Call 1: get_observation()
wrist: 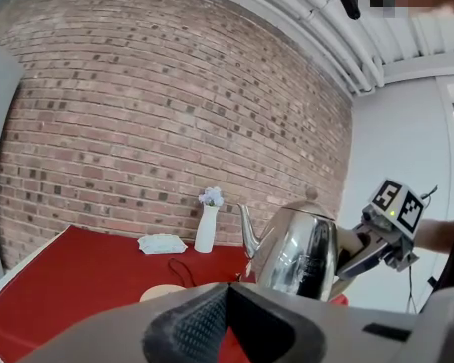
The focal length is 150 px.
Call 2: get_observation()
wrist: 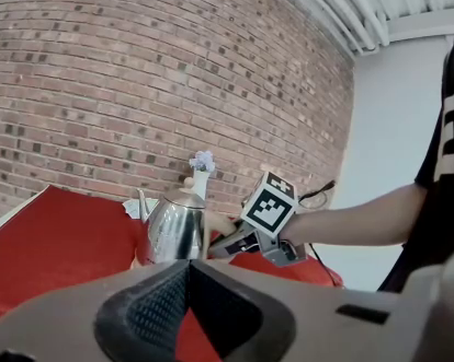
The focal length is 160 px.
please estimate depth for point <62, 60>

15.2 inches

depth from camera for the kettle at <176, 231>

11.5 inches

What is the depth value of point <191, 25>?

25.3 inches

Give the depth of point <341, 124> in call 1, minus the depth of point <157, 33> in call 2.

32.6 inches

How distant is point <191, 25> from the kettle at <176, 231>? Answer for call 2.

38.0 inches

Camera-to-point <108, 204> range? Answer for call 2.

23.3 inches

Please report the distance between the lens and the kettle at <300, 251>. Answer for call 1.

7.1 inches

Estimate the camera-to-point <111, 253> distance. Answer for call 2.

13.4 inches

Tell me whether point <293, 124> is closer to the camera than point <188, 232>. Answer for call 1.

No

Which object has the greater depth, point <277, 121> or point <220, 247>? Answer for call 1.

Point <277, 121>

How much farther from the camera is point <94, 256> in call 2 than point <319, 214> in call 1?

4.1 inches

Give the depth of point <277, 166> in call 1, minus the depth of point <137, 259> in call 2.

27.5 inches

